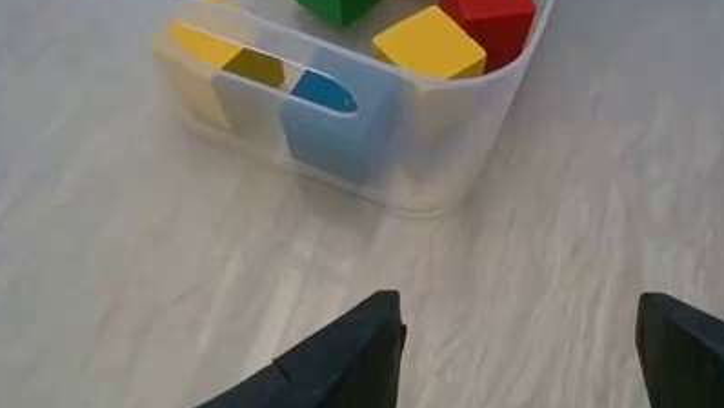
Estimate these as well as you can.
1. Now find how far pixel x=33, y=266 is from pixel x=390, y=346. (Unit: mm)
About 158 mm
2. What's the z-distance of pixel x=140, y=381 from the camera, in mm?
About 187 mm
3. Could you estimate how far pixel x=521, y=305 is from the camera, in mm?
About 194 mm
